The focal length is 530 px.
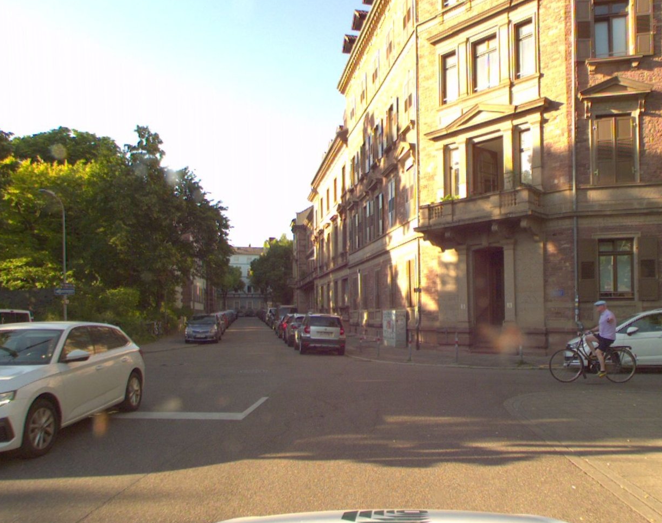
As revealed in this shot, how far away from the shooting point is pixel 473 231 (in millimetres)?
19365

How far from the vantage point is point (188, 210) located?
1534 inches

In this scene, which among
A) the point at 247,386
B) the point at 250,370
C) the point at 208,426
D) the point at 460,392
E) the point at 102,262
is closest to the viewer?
the point at 208,426

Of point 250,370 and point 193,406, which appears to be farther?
point 250,370

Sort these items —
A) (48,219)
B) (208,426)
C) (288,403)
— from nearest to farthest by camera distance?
1. (208,426)
2. (288,403)
3. (48,219)

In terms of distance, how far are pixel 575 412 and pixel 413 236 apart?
15.8 m

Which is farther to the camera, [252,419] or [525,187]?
[525,187]

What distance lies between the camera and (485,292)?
65.8 ft

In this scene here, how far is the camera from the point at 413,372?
1110cm

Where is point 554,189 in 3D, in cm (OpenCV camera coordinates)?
(751, -238, 1725)

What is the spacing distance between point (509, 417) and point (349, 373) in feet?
16.6

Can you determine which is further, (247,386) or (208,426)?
(247,386)

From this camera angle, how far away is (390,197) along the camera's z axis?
26.2 m

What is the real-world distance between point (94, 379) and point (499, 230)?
14.9 metres

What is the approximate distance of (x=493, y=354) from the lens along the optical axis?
53.5ft

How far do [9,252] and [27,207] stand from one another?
463cm

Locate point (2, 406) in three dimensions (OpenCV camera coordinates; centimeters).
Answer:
(-329, 147, 554)

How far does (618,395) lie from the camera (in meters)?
8.08

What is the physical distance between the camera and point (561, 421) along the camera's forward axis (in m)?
6.33

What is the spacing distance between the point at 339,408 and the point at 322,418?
0.50m

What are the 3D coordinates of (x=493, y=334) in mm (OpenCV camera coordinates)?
(6077, 2672, 18899)

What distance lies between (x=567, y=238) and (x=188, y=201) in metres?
25.8

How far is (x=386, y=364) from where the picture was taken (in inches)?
516
